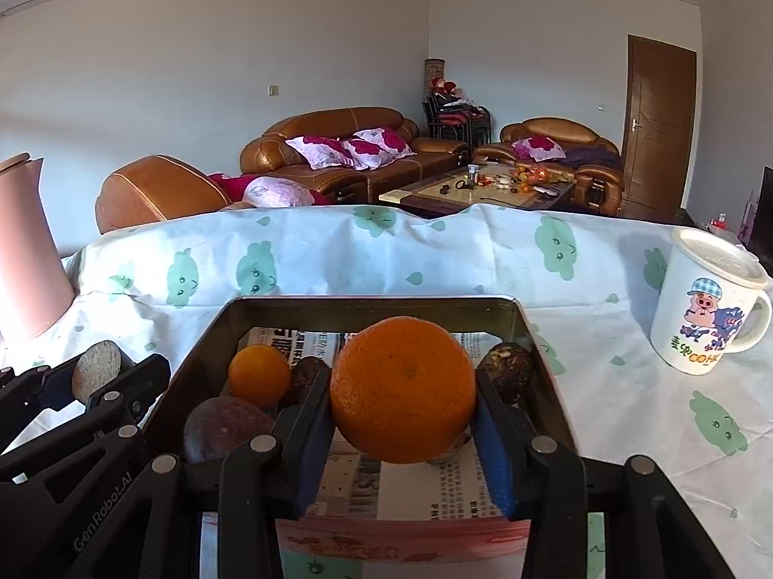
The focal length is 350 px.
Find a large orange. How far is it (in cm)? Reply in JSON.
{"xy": [401, 382], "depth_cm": 9.6}
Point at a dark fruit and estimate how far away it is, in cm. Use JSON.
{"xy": [507, 364], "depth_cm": 18.0}
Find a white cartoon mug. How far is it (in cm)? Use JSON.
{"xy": [682, 331], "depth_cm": 19.9}
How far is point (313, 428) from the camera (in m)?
0.084
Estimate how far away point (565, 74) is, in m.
3.176
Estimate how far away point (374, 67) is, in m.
3.224
